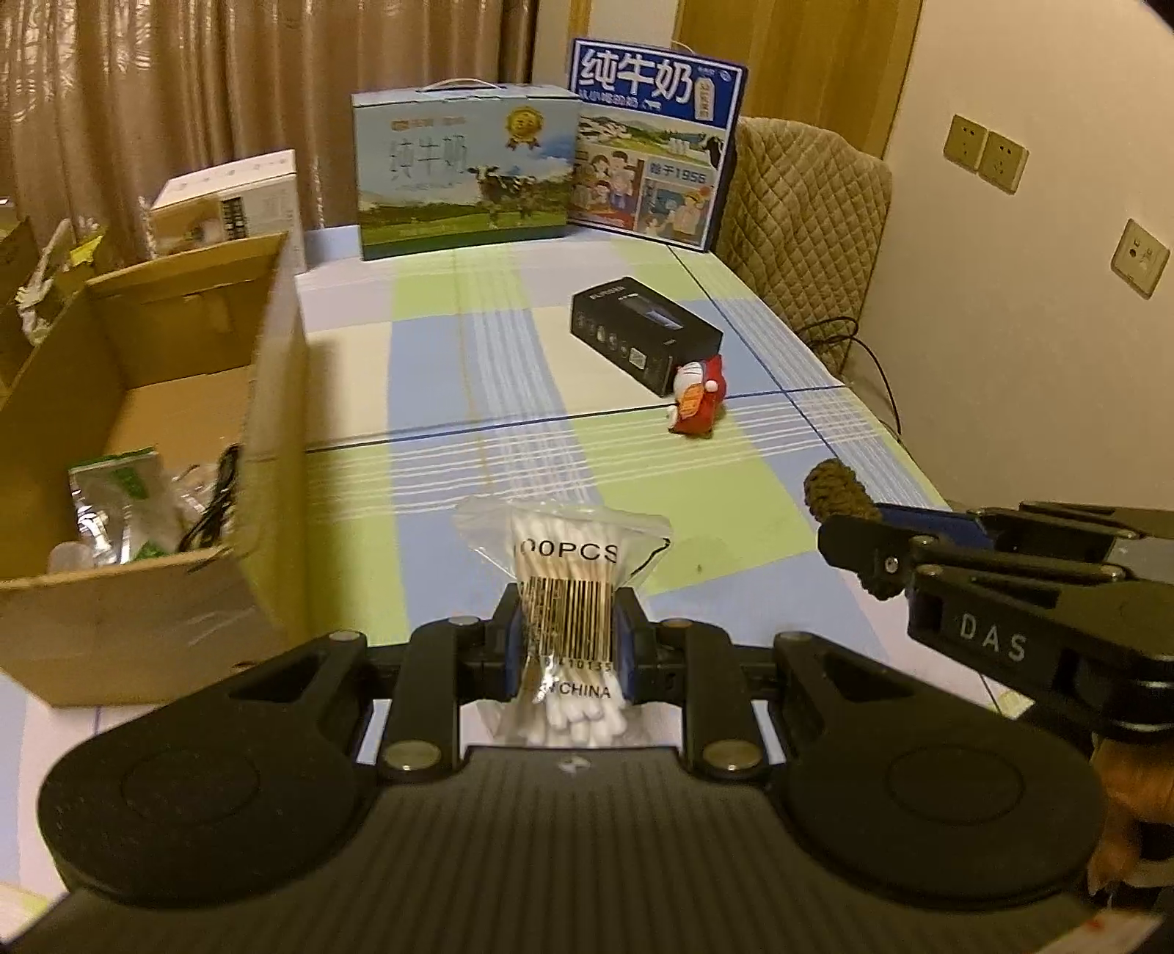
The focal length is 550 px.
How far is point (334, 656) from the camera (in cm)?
8.3
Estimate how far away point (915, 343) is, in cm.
89.2
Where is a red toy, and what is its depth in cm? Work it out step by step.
Pixel: (698, 385)
Edges: (673, 389), (723, 398)
Apparent size = √((723 - 673)² + (398 - 389)²) = 51 px
Real size ≈ 4.2 cm
Distance from the camera = focal length × real size / apparent size = 550 × 4.2 / 51 = 45.3 cm
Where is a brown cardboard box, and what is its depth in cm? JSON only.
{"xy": [181, 356], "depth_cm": 41.2}
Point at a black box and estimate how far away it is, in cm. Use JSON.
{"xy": [633, 326], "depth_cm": 47.6}
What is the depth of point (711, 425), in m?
0.441
